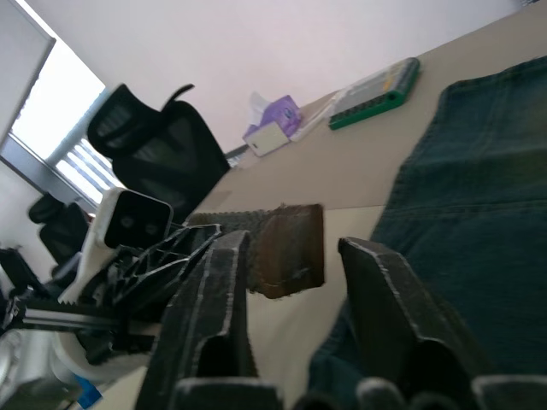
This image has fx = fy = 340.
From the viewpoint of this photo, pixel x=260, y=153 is 754 millimeters away.
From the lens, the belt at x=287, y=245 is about 128 millimeters away.
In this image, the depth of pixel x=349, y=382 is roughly 216 millimeters.
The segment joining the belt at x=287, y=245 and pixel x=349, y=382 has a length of 140 millimeters.
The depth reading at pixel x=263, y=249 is 131 millimeters.
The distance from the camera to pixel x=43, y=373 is 208 millimeters.
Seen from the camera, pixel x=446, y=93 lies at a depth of 417 millimeters.
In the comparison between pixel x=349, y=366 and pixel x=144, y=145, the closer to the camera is pixel x=349, y=366.
